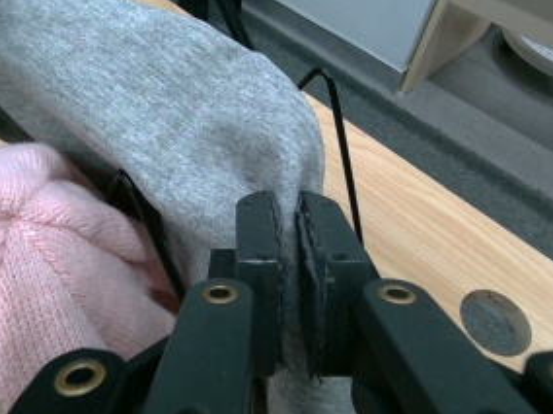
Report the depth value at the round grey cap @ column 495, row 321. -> ~315 millimeters
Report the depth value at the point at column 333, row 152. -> ~392 millimeters
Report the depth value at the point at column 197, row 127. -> ~116 millimeters
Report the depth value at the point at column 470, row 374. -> ~54 millimeters
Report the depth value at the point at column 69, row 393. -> ~52 millimeters
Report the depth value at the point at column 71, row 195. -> ~115 millimeters
